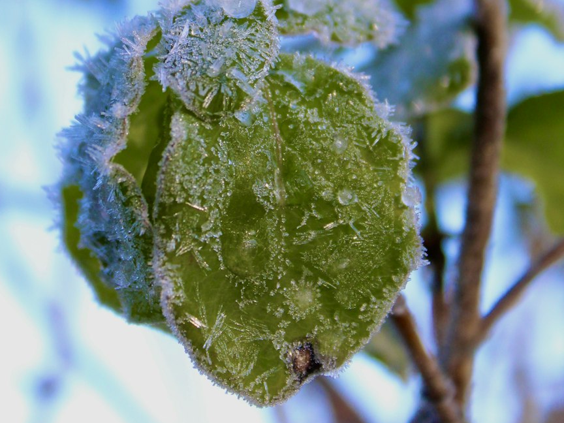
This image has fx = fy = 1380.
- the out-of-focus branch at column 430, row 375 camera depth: 15.3 centimetres.
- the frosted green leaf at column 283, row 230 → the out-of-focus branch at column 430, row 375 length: 3.7 centimetres.
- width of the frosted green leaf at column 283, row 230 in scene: 2.5 centimetres.
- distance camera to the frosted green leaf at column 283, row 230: 12.7 centimetres.
